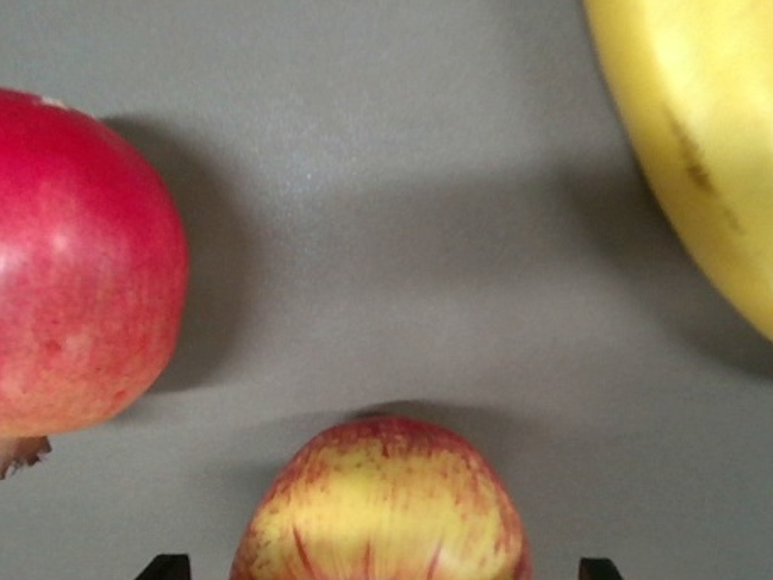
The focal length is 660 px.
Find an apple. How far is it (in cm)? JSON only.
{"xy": [380, 579], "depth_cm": 13.5}
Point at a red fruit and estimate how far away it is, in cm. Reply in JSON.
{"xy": [34, 245], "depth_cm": 12.3}
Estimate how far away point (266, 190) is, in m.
0.185
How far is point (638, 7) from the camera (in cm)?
14.0
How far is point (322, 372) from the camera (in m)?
0.195
